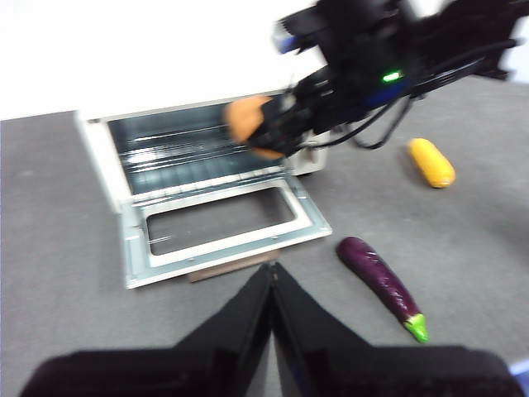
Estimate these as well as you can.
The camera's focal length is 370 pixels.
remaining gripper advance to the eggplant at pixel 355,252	36.8 cm
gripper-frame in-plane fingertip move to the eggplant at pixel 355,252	right: 12.0 cm, then down: 18.7 cm
